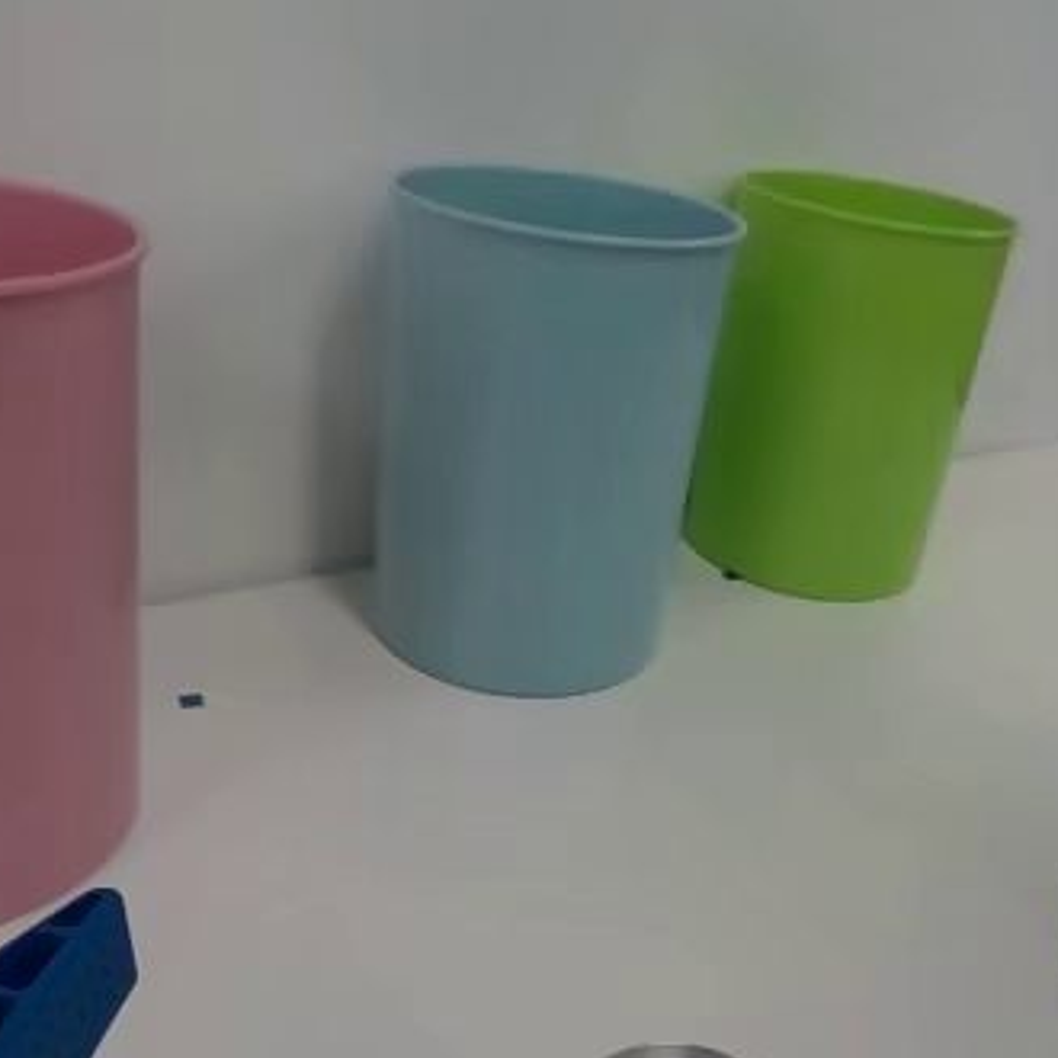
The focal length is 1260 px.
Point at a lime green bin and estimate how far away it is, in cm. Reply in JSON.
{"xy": [844, 357], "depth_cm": 69.4}
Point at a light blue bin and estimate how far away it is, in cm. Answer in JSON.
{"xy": [546, 379], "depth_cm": 54.3}
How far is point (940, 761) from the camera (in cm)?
61.0
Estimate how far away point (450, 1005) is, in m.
0.427
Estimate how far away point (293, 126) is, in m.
0.578
